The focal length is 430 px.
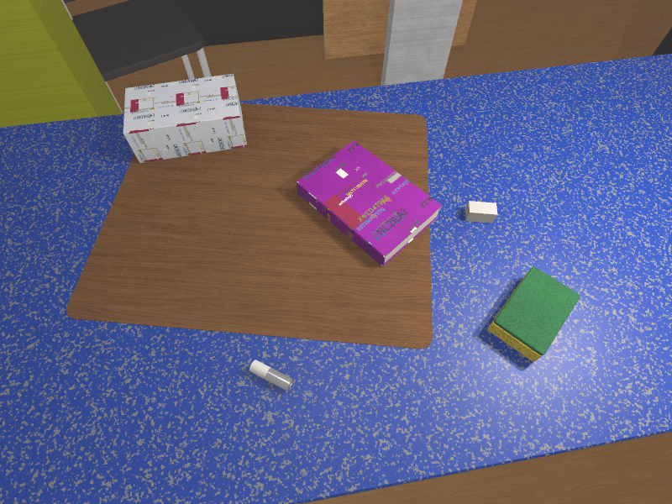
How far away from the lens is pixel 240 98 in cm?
212.2

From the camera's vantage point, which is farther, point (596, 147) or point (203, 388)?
point (596, 147)

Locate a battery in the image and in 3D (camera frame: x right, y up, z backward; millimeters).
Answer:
(270,375), at (-73, -138, -482)

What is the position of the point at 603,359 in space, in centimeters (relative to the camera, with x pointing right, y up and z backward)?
(31.6, -12.7, -50.7)

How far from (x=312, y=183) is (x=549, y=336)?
1.175 ft

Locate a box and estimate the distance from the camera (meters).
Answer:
[183,118], 0.622 meters

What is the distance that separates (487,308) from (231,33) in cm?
227.7

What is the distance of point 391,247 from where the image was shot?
553 millimetres

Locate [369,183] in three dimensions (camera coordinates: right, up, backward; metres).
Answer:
(0.047, 0.097, -0.607)

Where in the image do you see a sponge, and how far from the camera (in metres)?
(534, 313), 0.504 metres

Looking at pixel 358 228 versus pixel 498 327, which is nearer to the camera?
pixel 498 327

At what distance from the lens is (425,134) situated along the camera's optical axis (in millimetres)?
694

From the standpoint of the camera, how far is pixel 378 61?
89.50 inches

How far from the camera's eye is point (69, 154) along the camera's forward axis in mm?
670

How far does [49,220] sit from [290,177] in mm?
345

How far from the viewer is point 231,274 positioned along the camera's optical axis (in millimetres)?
562

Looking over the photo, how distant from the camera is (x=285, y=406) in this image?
47.8cm

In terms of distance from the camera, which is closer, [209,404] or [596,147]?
[209,404]

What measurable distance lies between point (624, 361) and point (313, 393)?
14.46 inches

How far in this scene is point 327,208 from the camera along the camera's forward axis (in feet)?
1.92

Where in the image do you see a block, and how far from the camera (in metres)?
[480,212], 0.591 metres
